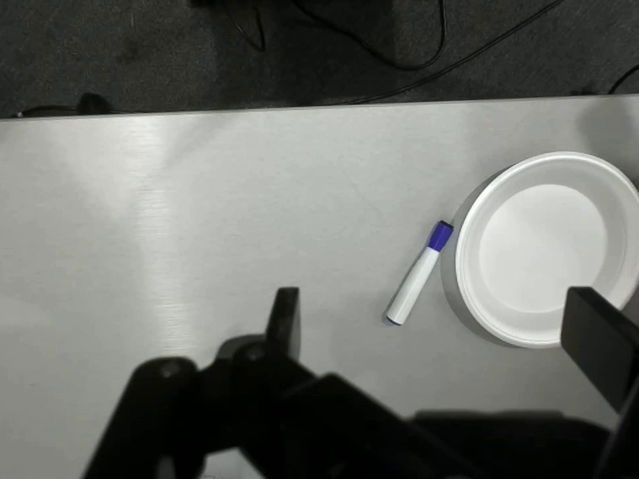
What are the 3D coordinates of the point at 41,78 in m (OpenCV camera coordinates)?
(-0.647, -0.375, 1.164)

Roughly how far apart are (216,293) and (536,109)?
1.330 ft

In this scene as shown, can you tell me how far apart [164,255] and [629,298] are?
0.531 meters

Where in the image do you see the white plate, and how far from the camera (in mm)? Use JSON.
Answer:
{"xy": [542, 249], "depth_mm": 562}

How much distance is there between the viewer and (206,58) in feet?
3.855

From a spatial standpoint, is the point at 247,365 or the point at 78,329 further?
the point at 78,329

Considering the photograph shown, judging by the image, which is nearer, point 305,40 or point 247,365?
point 247,365

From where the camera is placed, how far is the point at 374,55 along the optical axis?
47.24 inches

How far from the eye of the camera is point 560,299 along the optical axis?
57.7 centimetres

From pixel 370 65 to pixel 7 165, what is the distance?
2.950 ft

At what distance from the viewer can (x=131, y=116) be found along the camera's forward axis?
1.659 feet

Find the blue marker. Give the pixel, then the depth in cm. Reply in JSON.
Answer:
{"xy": [416, 283], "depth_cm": 55.5}

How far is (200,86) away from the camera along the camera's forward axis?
1188 millimetres

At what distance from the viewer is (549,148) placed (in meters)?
0.532

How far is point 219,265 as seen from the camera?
544mm

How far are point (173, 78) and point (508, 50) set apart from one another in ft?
2.719

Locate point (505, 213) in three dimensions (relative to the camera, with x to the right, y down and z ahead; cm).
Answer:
(21.2, -2.9, 54.9)

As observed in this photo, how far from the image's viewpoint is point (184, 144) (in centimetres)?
51.3

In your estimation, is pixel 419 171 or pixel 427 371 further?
pixel 427 371
